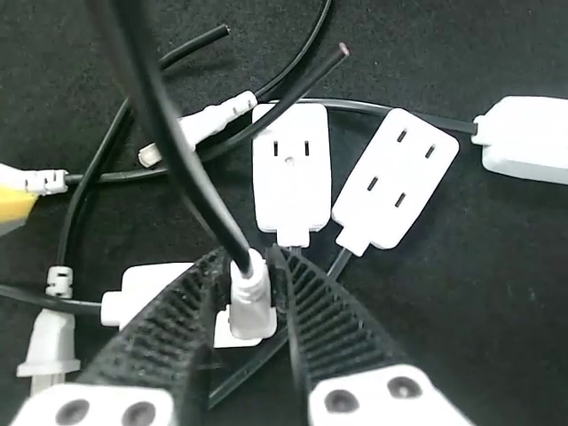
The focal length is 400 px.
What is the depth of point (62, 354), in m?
0.143
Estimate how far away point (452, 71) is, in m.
0.182
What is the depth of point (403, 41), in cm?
18.4
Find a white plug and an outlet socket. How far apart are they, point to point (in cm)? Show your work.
White plug: at (247, 309), depth ≈ 12.3 cm
Outlet socket: at (291, 174), depth ≈ 15.1 cm
Offset in the image plane ≈ 4.6 cm
Depth offset = 15.1 - 12.3 = 2.8 cm
Distance = √(offset in the image plane² + depth offset²) = √(4.6² + 2.8²) = 5.4 cm
